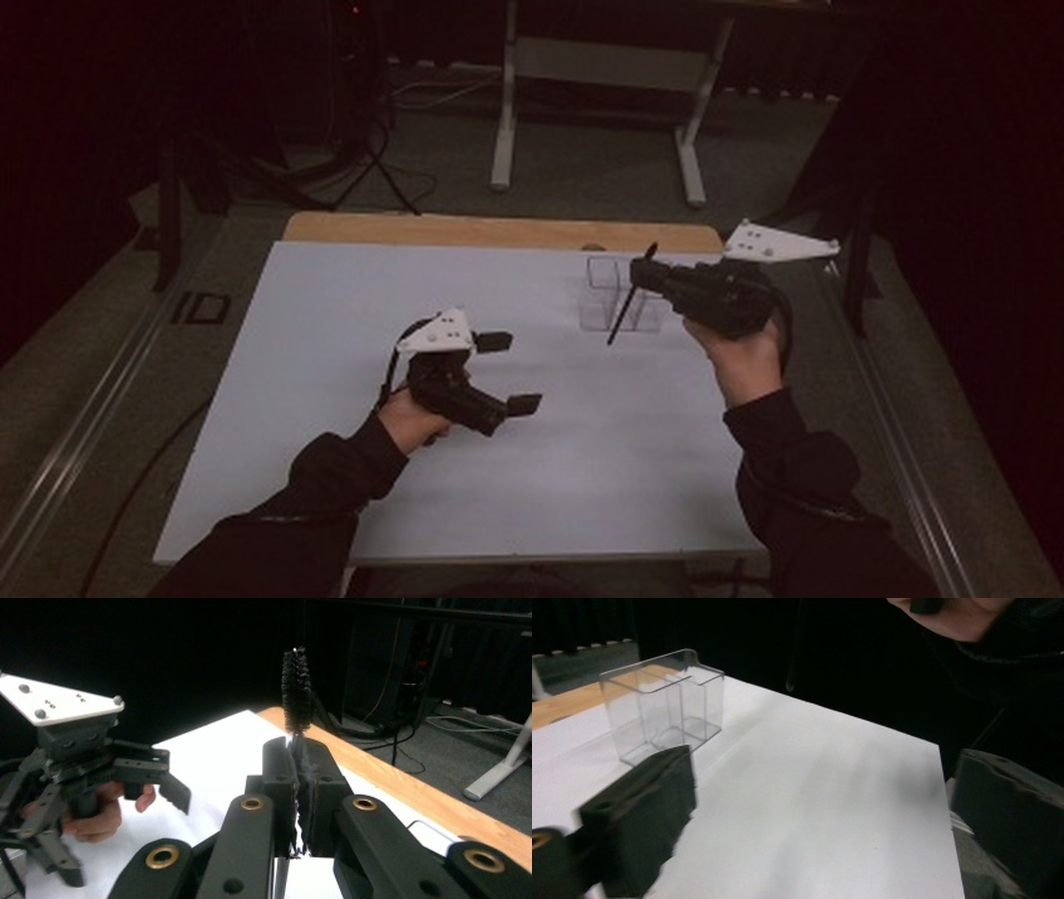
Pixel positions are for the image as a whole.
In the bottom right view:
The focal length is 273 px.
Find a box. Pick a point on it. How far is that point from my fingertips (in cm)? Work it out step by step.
Where the fingertips would meet: pixel (821, 766), depth ≈ 11.4 cm
Box: pixel (660, 704), depth ≈ 26.5 cm
Ahead = object depth - fingertip depth = 26.5 - 11.4 = 15.1 cm
Right of the fingertips ≈ -14.4 cm
Down from the fingertips ≈ -5.1 cm
Total distance = √(ahead² + right² + down²) = √(15.1² + (-14.4)² + (-5.1)²) = 21.5 cm
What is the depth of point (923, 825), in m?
0.318
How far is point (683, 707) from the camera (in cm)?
29.8
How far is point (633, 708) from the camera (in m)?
0.262
